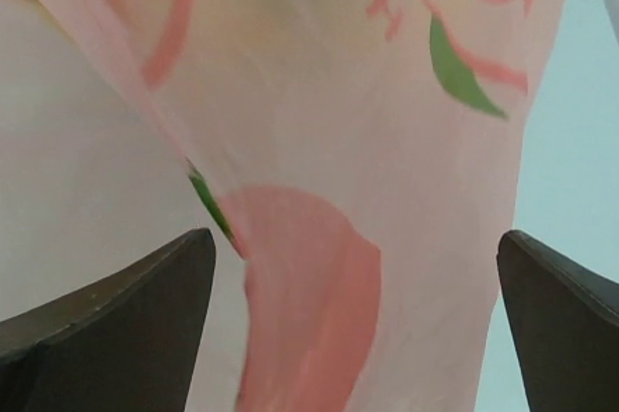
The bag at (x=322, y=13) closer than 10 inches to the fingertips?
Answer: yes
